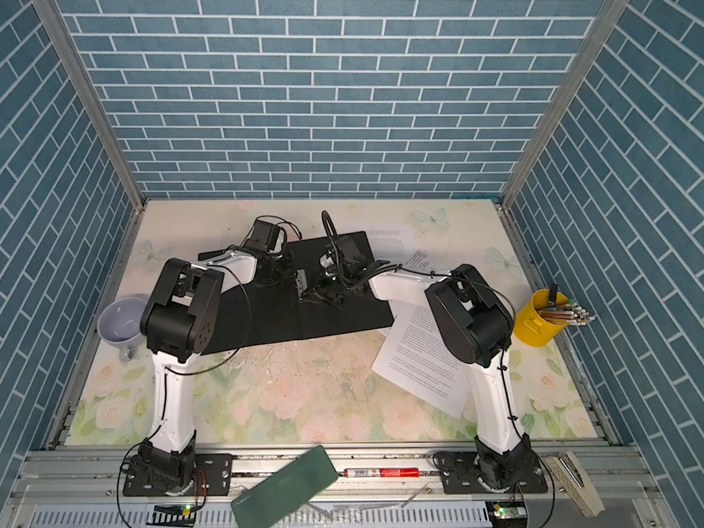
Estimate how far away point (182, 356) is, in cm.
57.2
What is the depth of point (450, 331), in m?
0.580
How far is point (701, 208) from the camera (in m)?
0.655
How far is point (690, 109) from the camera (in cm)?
67.1
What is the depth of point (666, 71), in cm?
71.9
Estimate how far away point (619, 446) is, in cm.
83.1
